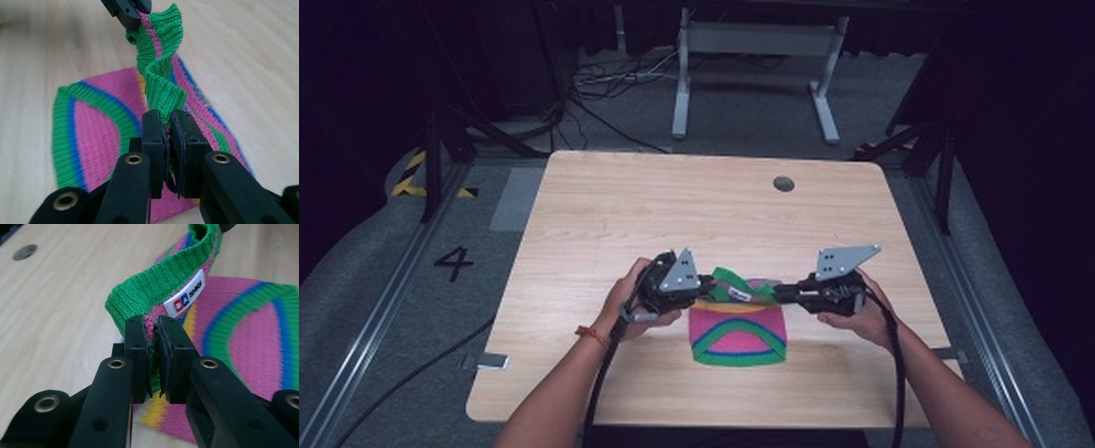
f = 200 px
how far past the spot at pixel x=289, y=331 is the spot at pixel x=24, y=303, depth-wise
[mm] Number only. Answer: 87
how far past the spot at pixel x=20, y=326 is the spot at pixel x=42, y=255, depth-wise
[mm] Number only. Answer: 91
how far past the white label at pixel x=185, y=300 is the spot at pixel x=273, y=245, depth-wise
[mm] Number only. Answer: 132
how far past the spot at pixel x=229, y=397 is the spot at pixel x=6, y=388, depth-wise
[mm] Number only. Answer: 143
